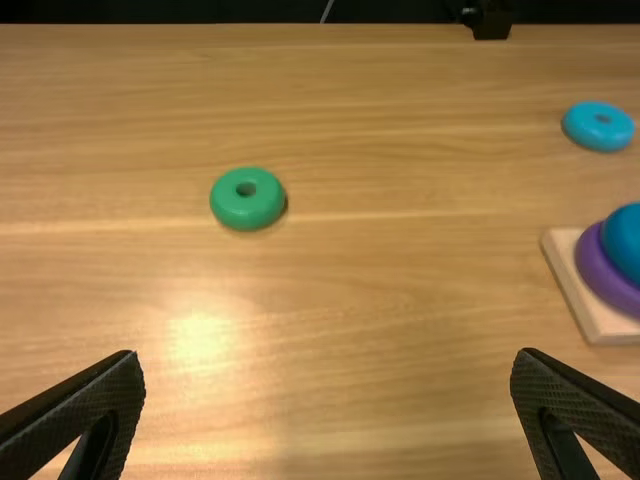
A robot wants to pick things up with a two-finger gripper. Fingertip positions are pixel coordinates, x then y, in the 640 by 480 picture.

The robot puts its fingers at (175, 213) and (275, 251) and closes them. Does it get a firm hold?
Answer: No

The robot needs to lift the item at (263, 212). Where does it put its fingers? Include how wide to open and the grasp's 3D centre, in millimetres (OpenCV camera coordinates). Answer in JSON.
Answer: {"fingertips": [[198, 212], [297, 197]], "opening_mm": 79, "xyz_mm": [-60, -27, 313]}

